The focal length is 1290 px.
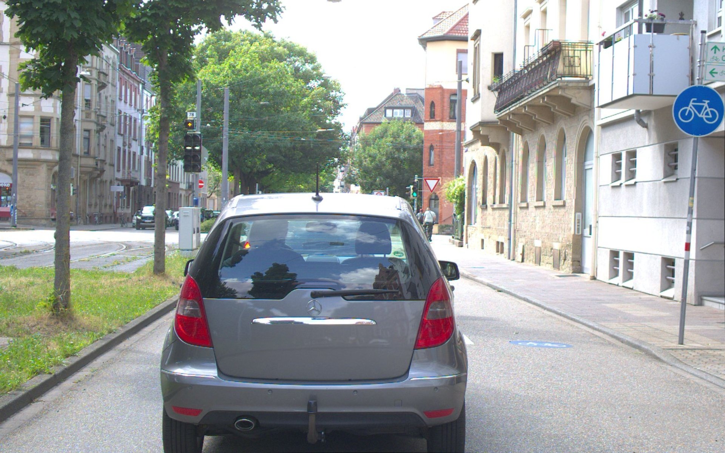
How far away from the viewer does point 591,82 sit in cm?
3012

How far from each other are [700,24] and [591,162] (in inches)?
414

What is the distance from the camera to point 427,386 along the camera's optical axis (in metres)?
7.12

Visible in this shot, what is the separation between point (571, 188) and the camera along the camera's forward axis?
34882mm

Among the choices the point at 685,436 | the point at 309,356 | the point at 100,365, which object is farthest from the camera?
the point at 100,365

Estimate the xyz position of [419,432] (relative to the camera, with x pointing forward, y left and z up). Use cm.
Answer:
(708, -32, -114)

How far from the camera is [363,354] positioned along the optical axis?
7007 mm

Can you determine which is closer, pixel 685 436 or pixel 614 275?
pixel 685 436

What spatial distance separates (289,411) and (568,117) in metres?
28.7

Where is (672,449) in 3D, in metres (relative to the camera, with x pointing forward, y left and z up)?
(8.64, -2.08, -1.51)

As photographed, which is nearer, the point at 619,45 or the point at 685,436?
the point at 685,436

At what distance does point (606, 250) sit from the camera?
29.2m

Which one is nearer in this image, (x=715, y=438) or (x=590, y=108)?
(x=715, y=438)

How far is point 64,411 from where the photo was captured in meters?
9.42

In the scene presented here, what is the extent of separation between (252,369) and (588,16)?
26700 mm

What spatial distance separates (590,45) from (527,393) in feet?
66.6

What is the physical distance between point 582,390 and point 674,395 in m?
0.80

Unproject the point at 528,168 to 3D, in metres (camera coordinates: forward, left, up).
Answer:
(41.60, -5.40, 1.71)

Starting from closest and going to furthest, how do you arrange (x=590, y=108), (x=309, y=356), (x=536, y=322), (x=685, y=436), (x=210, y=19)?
(x=309, y=356), (x=685, y=436), (x=536, y=322), (x=210, y=19), (x=590, y=108)

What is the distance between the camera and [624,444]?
347 inches

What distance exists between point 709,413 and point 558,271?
23.4 metres

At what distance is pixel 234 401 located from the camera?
6.96m

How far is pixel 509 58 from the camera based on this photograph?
153 feet
